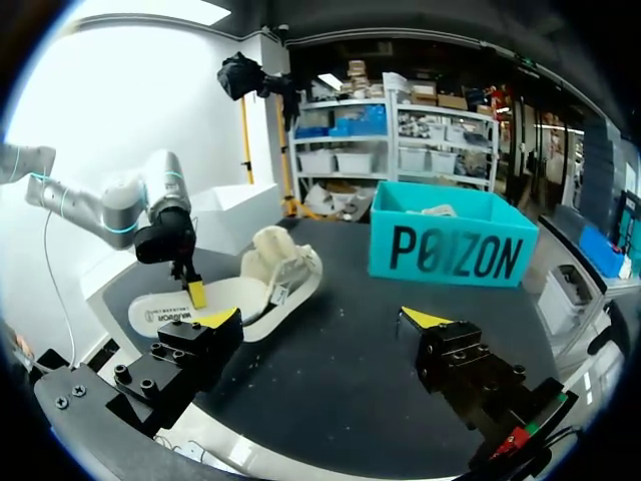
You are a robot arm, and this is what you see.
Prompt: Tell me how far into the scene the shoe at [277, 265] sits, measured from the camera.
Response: 350 millimetres.

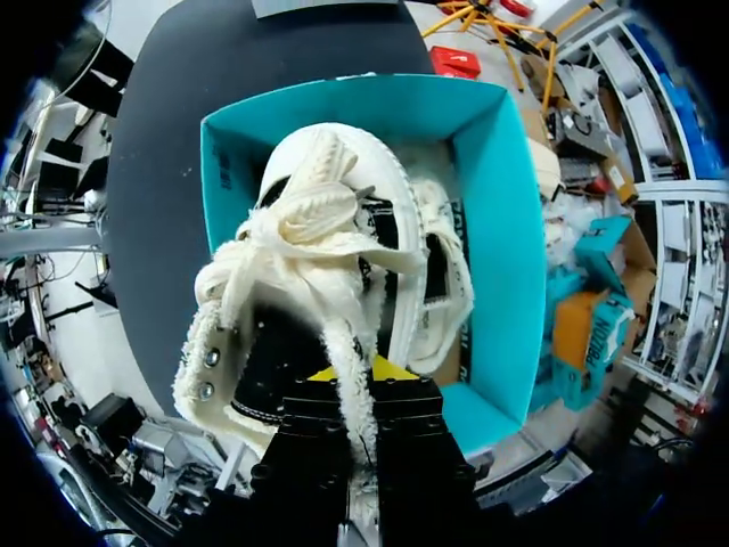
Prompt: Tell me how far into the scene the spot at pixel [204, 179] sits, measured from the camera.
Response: 146 millimetres.

